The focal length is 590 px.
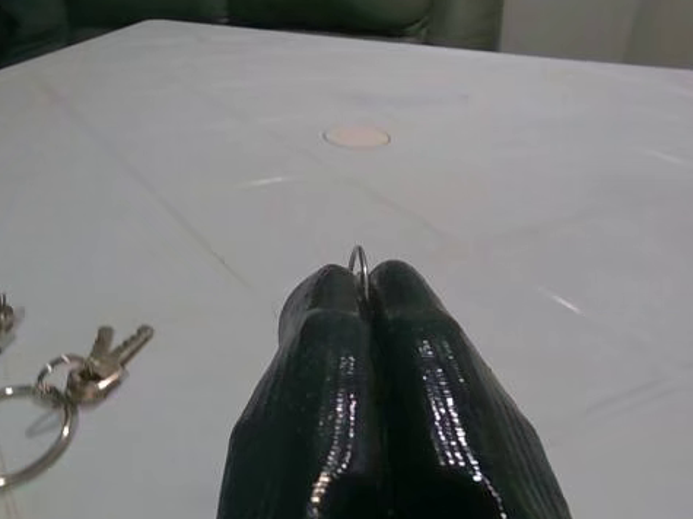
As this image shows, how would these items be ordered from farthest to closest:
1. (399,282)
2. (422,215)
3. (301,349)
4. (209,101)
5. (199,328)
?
1. (209,101)
2. (422,215)
3. (199,328)
4. (399,282)
5. (301,349)

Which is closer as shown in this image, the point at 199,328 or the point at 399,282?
the point at 399,282

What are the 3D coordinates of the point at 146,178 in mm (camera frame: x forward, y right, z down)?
(348, -121, -49)

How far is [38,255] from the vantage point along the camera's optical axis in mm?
263

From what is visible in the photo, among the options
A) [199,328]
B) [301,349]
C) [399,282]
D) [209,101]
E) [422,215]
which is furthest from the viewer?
[209,101]

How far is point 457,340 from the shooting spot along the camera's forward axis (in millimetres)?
73

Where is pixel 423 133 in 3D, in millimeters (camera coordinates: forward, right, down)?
(450, 57, -95)

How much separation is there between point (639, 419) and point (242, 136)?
31.7cm

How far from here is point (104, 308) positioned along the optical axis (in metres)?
0.231

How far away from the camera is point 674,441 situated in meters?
0.192

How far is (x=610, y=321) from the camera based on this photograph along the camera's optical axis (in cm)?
24.7

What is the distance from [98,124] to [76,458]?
1.074 ft

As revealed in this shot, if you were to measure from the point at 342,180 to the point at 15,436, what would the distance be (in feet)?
0.777

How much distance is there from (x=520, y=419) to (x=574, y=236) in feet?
0.866

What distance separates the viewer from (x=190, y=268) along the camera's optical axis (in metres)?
0.261

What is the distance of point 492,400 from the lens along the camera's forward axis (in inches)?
2.66

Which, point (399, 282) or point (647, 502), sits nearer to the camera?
point (399, 282)

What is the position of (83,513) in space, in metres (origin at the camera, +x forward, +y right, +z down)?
(0.155, -0.071, 0.069)

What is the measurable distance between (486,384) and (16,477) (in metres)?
0.152

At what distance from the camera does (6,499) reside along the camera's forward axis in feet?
0.514

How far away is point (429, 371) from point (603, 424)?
15.2 centimetres

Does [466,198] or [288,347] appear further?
[466,198]

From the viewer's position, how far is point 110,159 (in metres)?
0.373
